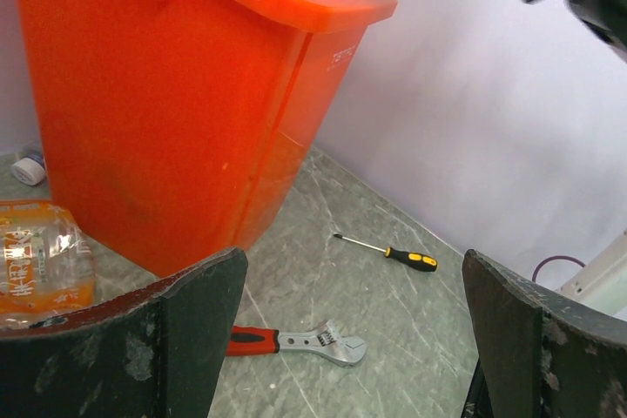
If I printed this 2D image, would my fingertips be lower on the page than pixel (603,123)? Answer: yes
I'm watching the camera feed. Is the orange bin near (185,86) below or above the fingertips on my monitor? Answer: above
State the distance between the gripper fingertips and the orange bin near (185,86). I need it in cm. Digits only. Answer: 25.1
